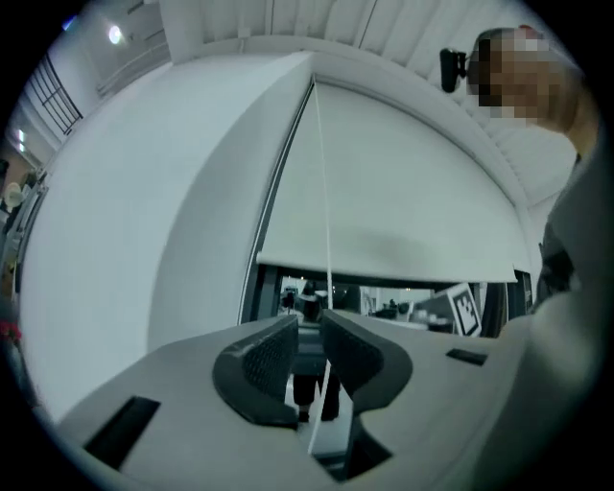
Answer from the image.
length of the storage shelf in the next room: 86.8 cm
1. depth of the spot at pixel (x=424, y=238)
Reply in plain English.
Roughly 36.3 centimetres from the viewpoint.
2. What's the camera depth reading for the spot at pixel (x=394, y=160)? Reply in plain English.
That's 45.9 centimetres.
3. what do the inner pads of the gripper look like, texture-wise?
they're dark with a fine, bumpy-looking texture.
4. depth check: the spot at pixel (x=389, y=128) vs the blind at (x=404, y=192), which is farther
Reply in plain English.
The spot at pixel (x=389, y=128) lies farther out.
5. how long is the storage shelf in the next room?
86.8 cm
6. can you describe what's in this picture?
it's a fisheye view from a gripper with two dark jaws, facing a big pale blind that's mostly pulled down over a window, with a white wall on the left and a person at the right edge.
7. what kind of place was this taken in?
it looks like an indoor workspace with white walls and a white ceiling.
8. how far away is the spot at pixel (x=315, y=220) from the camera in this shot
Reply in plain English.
Depth: 33.6 centimetres.
